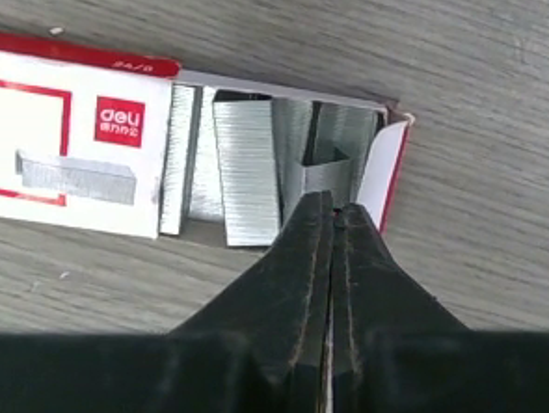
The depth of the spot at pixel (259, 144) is 15.7 cm.
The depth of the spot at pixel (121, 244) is 18.2 cm.
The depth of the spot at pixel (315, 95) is 15.7 cm.
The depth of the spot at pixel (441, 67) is 15.4 cm.
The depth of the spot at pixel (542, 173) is 16.3 cm.
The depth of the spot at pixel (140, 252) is 18.3 cm.
